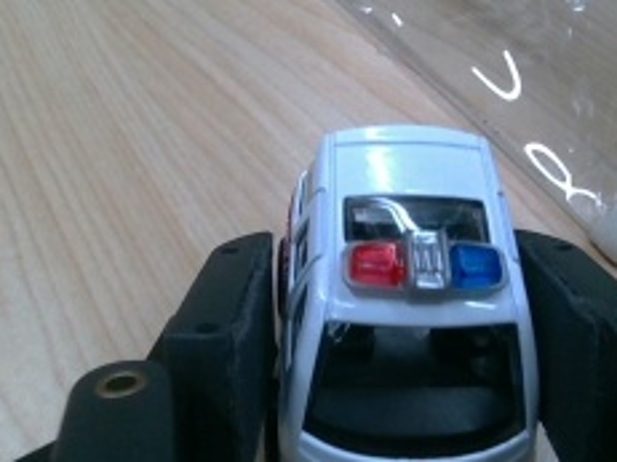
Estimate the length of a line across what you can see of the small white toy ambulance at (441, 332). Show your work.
Real span ≈ 3.2 cm
Opposite edges: (281, 332), (530, 332)
Span in the image = 530 − 281 = 249 px
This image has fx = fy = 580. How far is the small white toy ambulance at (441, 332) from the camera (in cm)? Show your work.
Depth = focal length × real span / span in the image = 580 × 3.2 / 249 = 7.5 cm
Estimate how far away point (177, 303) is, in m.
0.120
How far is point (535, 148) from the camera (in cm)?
14.7
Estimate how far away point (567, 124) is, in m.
0.152
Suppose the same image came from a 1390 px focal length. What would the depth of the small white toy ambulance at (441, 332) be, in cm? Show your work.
Depth = focal length × real span / span in the image = 1390 × 3.2 / 249 = 17.9 cm
